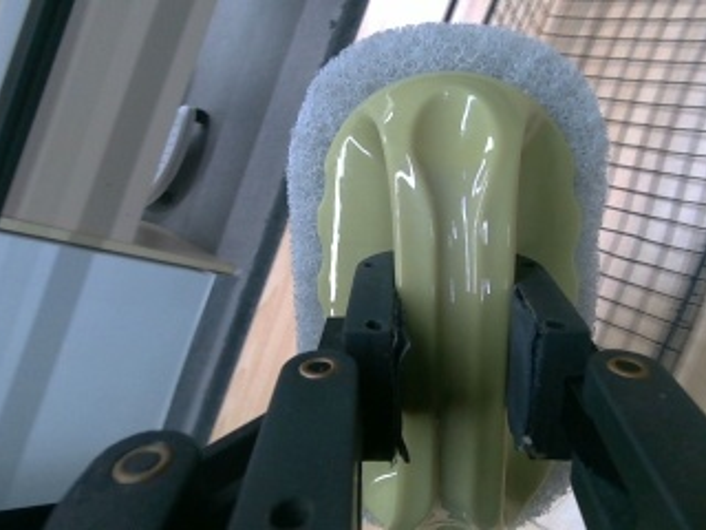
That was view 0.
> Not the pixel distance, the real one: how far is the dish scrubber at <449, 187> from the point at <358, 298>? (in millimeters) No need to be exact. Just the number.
27
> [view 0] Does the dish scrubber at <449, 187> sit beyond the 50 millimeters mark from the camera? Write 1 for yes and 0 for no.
1
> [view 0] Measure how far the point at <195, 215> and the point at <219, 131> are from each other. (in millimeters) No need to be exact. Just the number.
305
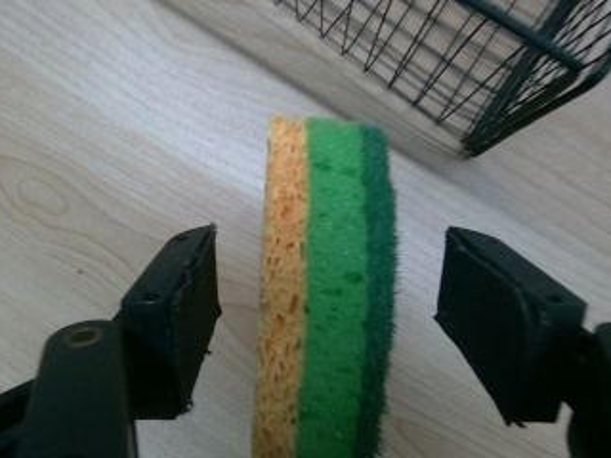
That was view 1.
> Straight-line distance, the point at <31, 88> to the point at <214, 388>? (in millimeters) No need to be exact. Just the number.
161
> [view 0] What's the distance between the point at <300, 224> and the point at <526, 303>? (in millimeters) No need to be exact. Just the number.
66
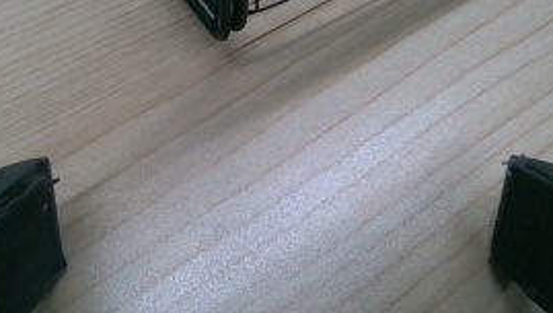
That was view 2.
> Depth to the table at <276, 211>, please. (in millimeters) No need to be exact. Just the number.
101
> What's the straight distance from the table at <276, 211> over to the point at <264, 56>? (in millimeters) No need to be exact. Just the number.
43
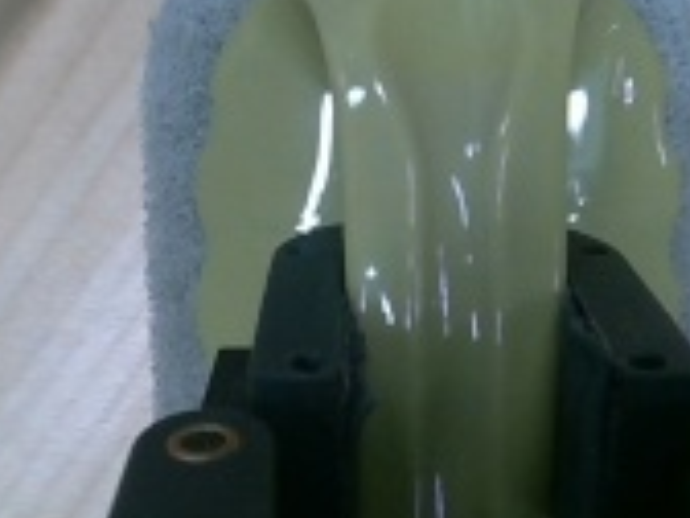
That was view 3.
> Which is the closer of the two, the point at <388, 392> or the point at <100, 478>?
point at <388, 392>
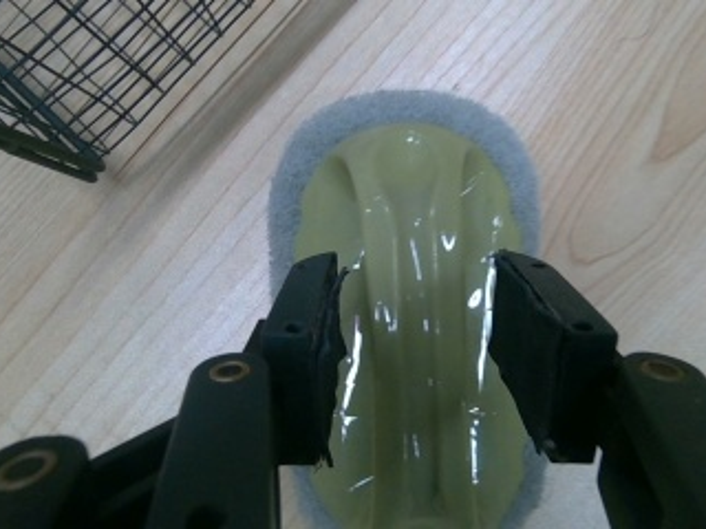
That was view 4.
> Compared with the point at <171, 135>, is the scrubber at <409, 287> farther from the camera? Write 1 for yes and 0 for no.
0
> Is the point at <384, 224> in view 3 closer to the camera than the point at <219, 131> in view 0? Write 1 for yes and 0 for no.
1
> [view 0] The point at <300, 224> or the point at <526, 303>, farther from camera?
point at <300, 224>
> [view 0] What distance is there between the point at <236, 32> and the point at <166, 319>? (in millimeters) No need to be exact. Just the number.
1075
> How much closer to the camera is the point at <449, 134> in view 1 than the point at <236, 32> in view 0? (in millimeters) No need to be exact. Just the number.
1581
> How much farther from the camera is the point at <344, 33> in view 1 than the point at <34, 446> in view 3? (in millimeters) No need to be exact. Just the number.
31
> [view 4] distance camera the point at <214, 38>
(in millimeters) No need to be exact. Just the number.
163
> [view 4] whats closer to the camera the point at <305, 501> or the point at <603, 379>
point at <603, 379>
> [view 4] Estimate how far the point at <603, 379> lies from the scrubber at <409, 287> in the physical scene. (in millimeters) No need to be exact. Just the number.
41
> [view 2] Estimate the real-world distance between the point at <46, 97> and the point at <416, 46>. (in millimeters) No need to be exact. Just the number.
99
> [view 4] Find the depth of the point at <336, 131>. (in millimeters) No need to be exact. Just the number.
159
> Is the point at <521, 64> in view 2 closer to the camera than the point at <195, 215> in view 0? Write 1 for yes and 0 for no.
1
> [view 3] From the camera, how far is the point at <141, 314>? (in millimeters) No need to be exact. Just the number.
153
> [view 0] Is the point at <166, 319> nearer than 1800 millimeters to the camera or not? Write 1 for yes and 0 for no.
1
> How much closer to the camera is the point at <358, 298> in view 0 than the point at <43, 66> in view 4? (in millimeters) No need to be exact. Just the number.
75
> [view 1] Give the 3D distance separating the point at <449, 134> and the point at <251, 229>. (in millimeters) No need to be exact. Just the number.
98
